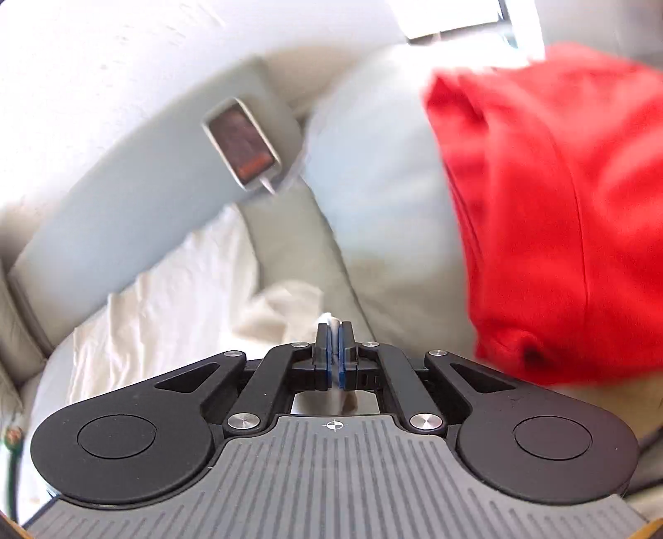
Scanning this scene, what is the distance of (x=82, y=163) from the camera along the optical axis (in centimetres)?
49.9

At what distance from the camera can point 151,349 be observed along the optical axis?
329 mm

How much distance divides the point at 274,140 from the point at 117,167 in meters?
0.315

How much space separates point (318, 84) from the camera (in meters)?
0.575

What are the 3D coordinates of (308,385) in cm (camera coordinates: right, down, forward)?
(-1.0, 3.9, 9.2)

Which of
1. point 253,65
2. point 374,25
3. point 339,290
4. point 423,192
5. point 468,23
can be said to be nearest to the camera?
point 423,192

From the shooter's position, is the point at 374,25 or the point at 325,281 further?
the point at 374,25

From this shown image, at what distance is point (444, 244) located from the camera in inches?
8.37

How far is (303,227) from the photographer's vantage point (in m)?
0.396

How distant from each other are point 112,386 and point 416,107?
1.721 ft

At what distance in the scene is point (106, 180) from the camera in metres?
0.458

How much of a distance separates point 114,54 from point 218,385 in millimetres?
717

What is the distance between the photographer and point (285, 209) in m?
0.445

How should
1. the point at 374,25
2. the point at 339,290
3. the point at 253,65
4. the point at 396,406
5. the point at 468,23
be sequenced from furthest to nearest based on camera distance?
the point at 468,23
the point at 374,25
the point at 253,65
the point at 339,290
the point at 396,406

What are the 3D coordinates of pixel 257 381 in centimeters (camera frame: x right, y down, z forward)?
(-2.1, 3.0, 7.4)

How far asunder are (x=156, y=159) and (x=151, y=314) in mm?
274

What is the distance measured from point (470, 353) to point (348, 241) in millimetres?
190

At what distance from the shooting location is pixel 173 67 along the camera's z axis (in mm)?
467

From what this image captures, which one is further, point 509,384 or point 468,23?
point 468,23

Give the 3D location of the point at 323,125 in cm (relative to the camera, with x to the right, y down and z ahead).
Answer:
(-2.6, -22.7, 47.6)

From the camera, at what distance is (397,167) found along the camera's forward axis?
28.9cm

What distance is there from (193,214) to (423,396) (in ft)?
1.686

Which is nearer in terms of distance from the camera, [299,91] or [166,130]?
[166,130]
